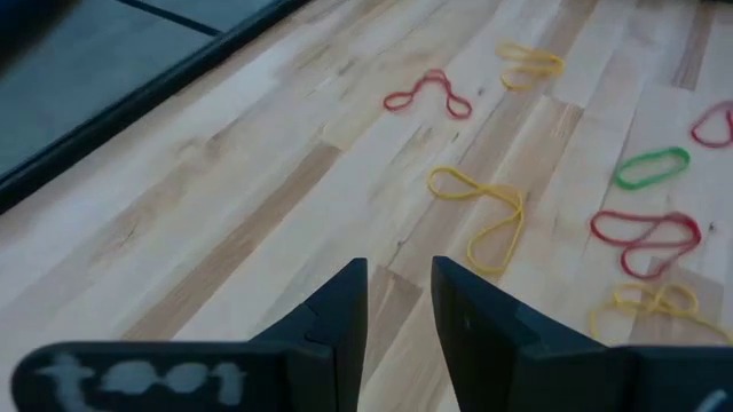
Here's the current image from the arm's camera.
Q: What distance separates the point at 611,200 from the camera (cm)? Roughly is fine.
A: 31
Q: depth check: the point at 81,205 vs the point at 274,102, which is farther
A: point at 274,102
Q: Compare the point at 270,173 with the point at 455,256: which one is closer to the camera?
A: point at 455,256
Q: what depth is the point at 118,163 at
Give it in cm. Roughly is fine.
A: 37
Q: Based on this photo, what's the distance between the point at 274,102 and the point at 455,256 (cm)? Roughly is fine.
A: 26
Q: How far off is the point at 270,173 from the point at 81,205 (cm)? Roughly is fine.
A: 18
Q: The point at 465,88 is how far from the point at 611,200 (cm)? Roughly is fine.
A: 19
